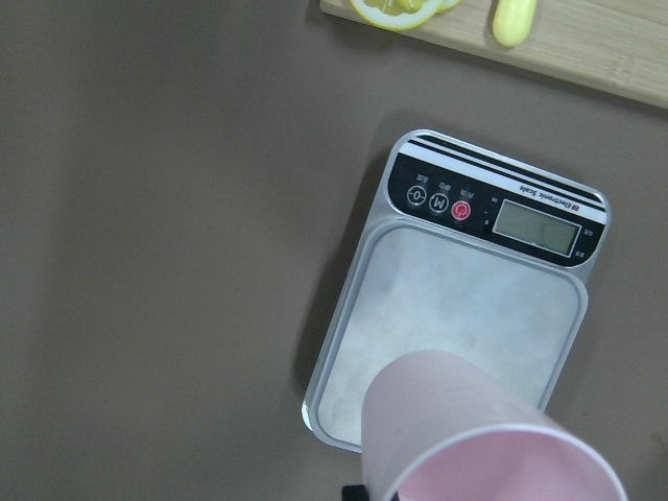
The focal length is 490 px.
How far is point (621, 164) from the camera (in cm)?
32.1
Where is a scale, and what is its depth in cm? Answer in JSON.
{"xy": [478, 247], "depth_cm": 28.4}
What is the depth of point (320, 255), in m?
0.317
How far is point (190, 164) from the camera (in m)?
0.300
